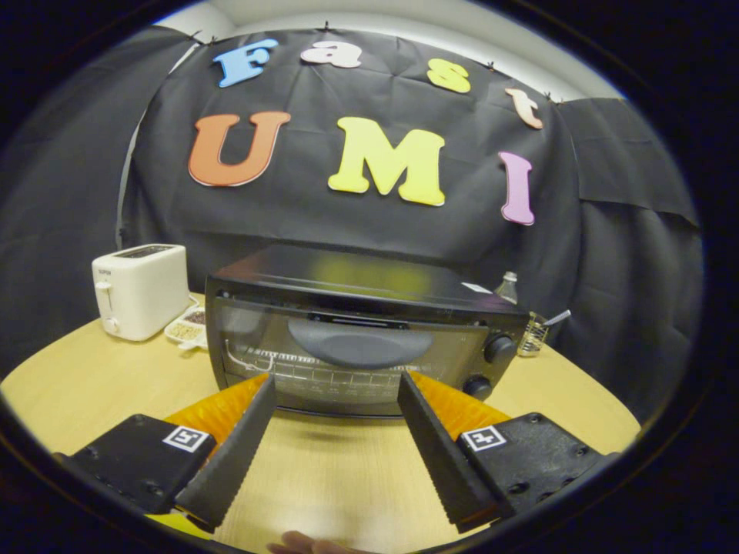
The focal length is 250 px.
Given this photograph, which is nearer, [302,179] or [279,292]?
[279,292]

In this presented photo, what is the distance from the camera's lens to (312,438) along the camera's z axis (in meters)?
0.206

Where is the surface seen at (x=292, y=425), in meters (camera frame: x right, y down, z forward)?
(-0.080, 0.192, 0.221)

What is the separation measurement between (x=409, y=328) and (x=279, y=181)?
0.648 m

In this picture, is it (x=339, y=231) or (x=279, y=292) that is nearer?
(x=279, y=292)

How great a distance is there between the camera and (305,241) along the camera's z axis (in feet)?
2.242

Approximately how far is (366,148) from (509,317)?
2.270ft

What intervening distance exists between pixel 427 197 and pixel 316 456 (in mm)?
766

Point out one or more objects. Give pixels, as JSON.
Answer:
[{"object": "toaster oven", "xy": [357, 332]}, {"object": "worktop", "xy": [86, 385]}]

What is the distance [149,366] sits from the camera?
0.737 feet

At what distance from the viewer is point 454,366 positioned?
0.209 m

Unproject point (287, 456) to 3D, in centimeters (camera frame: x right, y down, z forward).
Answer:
(-7.3, 20.4, 16.9)

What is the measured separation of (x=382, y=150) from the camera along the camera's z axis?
0.676m

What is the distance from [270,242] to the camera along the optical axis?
666 mm

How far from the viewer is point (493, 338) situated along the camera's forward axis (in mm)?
205

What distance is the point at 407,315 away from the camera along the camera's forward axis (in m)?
0.190
